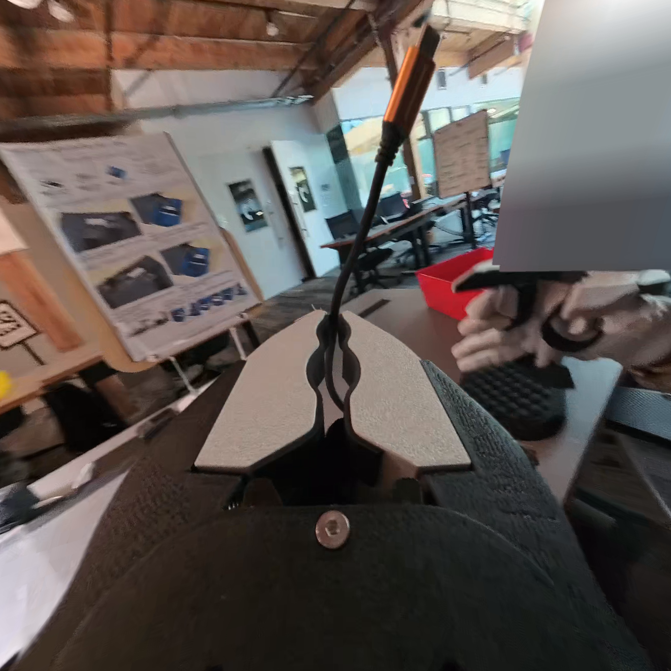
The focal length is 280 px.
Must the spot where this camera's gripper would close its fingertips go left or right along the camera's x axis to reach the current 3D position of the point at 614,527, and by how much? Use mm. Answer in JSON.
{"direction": "right", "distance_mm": 259}

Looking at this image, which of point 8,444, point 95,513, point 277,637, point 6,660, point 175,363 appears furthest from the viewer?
point 8,444

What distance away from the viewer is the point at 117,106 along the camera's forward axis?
3.993 m

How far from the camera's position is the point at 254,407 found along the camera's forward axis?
0.078m

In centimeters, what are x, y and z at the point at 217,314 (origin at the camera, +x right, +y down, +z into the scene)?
(-26.9, -4.7, 64.2)

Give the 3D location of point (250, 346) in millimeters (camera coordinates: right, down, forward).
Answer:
(-958, 128, 3170)

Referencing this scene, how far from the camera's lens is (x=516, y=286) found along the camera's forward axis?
9.20 inches

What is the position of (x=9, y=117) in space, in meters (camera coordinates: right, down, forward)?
(-4.029, -2.687, 3.477)

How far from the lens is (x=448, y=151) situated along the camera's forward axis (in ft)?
4.606

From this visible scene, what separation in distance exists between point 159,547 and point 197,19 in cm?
511.8

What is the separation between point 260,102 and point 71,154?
16.618 feet

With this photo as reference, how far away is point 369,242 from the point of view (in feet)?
8.613

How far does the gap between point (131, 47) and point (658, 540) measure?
5.171m

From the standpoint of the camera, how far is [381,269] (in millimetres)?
4414

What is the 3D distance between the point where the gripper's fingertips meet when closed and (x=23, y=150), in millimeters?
742

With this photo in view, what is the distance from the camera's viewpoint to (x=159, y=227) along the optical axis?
0.602 metres

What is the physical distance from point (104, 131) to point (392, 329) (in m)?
6.026

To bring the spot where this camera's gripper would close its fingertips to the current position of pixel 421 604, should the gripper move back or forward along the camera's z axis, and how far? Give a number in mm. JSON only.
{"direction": "back", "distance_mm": 102}

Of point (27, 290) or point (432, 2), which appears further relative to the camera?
point (432, 2)

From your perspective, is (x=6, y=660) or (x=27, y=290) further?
(x=27, y=290)

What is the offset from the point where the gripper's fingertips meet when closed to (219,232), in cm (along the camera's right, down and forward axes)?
(-27.1, -23.2, 51.7)

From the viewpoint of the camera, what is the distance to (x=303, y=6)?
3.596m

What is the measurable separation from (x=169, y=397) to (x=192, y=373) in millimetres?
280

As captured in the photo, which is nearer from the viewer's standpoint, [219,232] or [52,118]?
[219,232]

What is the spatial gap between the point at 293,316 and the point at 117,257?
3.142 meters

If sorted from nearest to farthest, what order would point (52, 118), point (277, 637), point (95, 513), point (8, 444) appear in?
point (277, 637), point (95, 513), point (8, 444), point (52, 118)

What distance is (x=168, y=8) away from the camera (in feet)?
9.822
